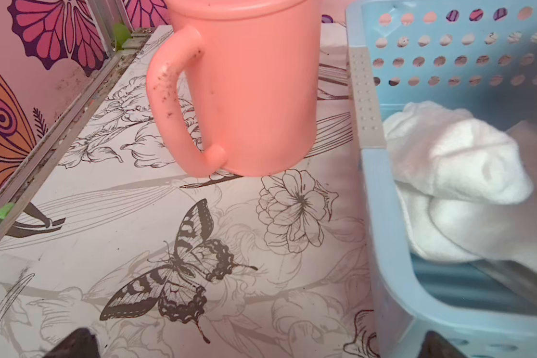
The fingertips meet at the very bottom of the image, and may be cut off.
<question>Give me the range from the camera to the pink watering can @ 244,73. Report lengths in centimetres. Round it. Digits only.</question>
<answer>18</answer>
<question>In the eye-in-hand camera, how far vertically is the pink watering can @ 244,73 from the gripper's approach line? Report lengths in centimetres. Round it. Digits only. Use signs: + is up.</question>
<answer>+5</answer>
